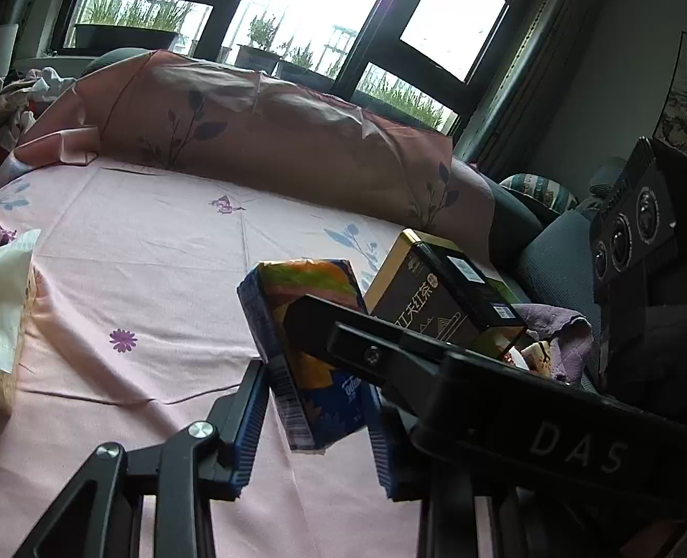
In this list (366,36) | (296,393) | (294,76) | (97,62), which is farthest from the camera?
(294,76)

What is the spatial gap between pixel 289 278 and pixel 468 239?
81.4 cm

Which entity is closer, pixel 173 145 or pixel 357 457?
pixel 357 457

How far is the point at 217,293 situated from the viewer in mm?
310

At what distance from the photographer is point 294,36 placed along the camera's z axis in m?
1.02

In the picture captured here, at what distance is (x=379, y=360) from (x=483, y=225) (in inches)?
34.91

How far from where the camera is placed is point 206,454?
2.63 inches

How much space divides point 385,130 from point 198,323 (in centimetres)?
63.2

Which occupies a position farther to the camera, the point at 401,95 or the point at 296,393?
the point at 401,95

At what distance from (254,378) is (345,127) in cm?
63.9

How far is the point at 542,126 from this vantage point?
49.36 inches

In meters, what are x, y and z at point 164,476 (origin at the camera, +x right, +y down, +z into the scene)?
(-0.039, 0.044, 0.053)

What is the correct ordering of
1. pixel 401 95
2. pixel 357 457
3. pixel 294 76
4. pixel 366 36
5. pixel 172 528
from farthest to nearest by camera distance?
pixel 401 95
pixel 294 76
pixel 366 36
pixel 357 457
pixel 172 528

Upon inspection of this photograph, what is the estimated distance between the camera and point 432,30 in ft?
3.52

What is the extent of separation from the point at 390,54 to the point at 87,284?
137.4 cm

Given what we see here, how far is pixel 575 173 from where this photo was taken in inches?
45.44

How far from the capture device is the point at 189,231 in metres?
0.37

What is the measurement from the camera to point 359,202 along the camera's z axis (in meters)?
0.68

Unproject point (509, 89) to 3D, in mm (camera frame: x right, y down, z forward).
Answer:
(762, -855, 1116)

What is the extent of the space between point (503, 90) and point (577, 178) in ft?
1.73

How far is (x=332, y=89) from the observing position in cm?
116.7

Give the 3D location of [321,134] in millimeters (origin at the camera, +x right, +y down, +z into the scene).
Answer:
(-41, -294, 602)

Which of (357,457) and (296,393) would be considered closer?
(296,393)
